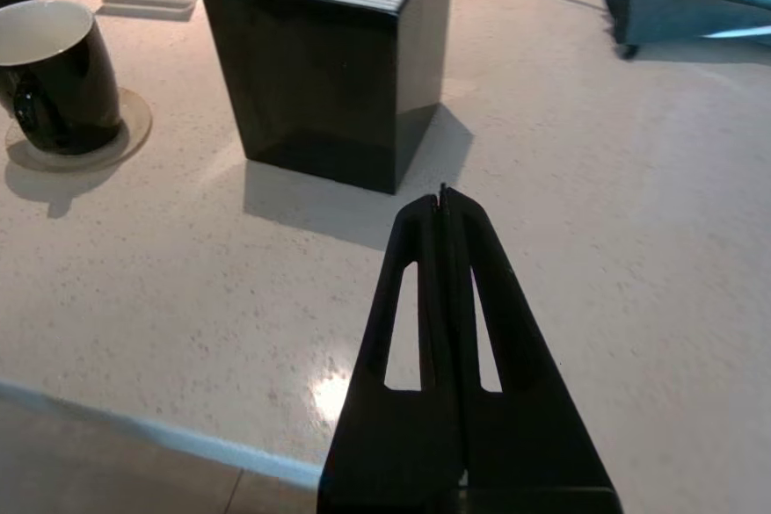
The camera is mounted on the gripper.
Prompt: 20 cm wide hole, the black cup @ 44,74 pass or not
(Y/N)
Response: Y

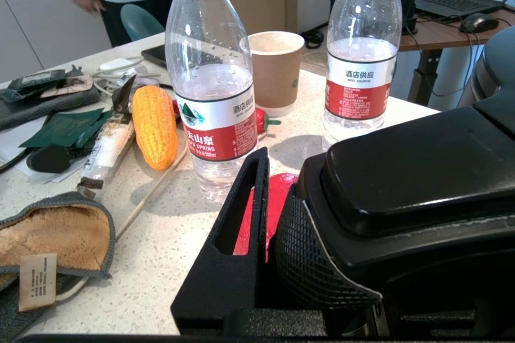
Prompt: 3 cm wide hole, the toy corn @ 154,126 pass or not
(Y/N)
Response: N

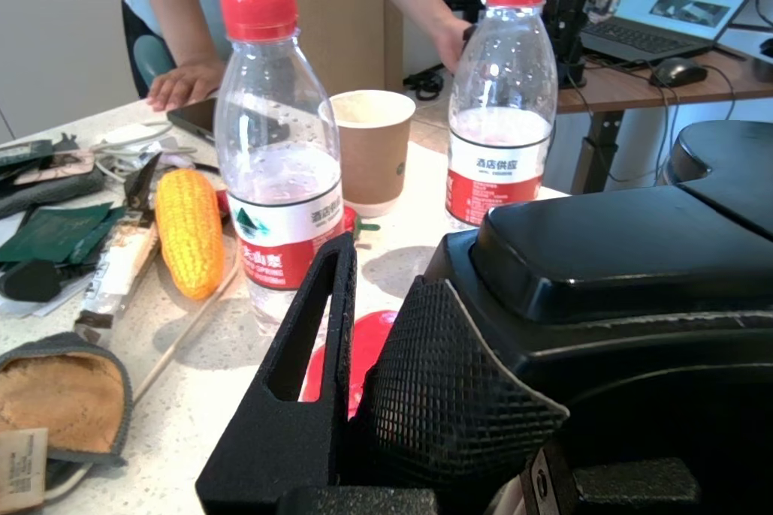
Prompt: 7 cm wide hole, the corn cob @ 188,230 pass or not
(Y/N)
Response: Y

